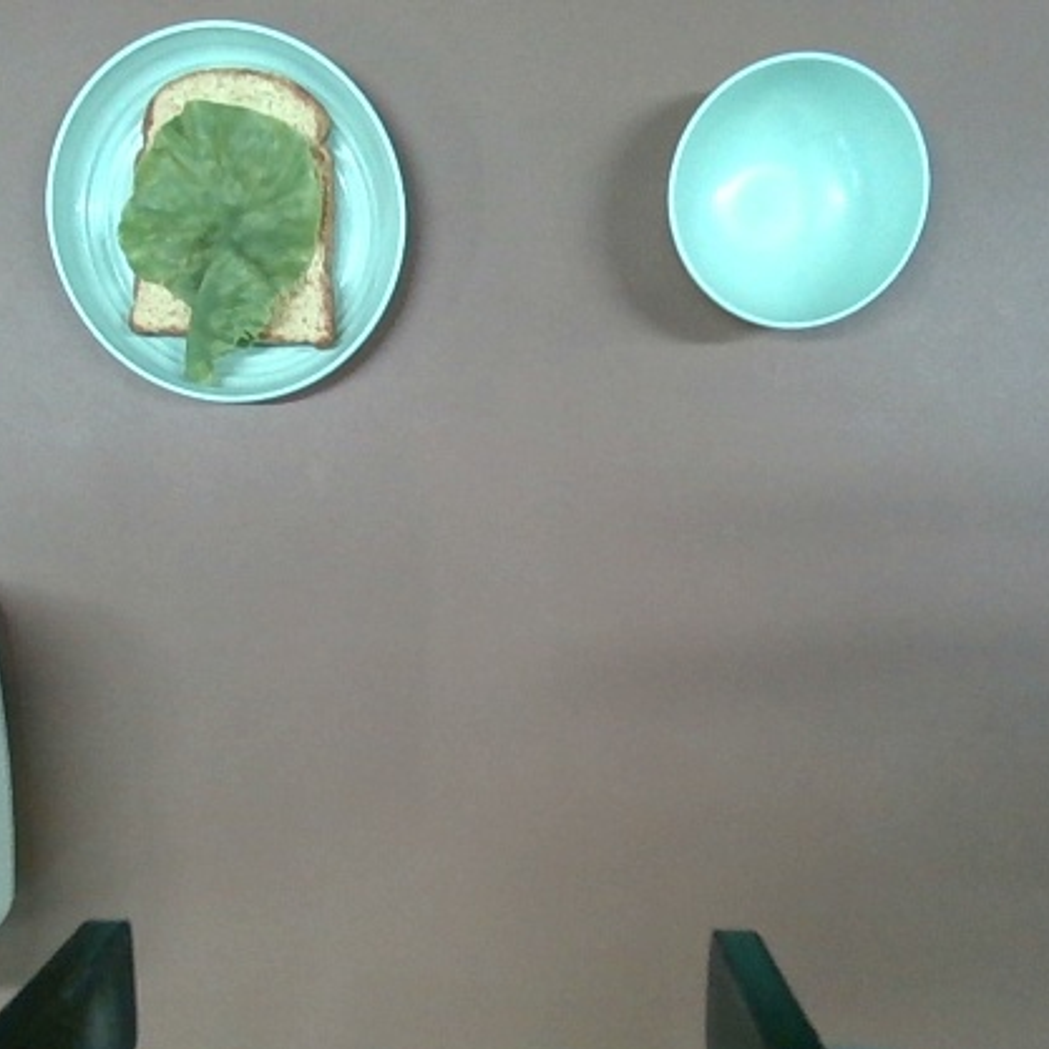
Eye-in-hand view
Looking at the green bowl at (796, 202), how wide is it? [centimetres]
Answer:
I'd estimate 13.5 cm.
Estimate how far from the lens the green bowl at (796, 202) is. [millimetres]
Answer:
Approximately 545 mm.
